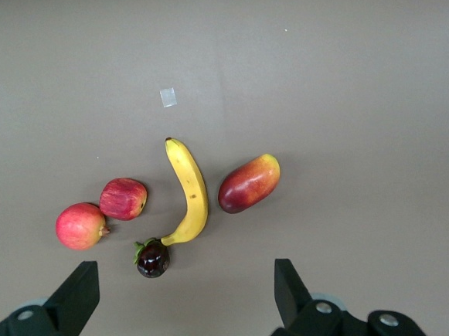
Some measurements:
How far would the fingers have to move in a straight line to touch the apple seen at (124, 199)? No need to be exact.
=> Approximately 341 millimetres
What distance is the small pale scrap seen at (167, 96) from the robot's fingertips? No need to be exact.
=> Approximately 396 millimetres
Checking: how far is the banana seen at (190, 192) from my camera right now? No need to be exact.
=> Approximately 505 millimetres
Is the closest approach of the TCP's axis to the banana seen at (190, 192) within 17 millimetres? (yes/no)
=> No
